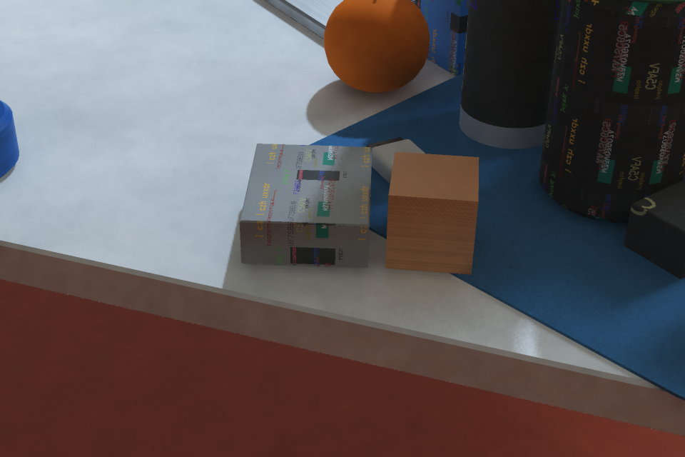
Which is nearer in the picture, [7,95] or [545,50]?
[545,50]

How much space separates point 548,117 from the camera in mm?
609

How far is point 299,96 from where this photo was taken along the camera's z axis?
2.430ft

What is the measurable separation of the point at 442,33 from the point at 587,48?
22.5cm

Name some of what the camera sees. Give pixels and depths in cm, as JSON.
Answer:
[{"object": "cube", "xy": [432, 213], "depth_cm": 54.4}]

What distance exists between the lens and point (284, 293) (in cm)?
54.9

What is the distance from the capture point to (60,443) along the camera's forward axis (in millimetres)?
1329

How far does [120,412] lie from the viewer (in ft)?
4.519

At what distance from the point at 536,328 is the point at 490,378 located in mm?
35

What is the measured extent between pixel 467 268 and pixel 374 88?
207 mm

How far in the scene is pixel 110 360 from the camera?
146.2cm

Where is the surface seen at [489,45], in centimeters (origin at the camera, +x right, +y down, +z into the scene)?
(9.0, -11.2, 64.7)

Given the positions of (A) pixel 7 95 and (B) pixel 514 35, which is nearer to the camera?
(B) pixel 514 35

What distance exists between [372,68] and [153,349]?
87.1 centimetres

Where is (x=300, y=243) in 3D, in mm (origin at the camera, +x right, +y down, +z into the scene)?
(-22, 8, 558)

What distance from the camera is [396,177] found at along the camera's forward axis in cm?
55.6

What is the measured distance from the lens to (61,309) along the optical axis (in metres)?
1.556

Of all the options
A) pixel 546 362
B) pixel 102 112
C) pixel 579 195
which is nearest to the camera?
pixel 546 362
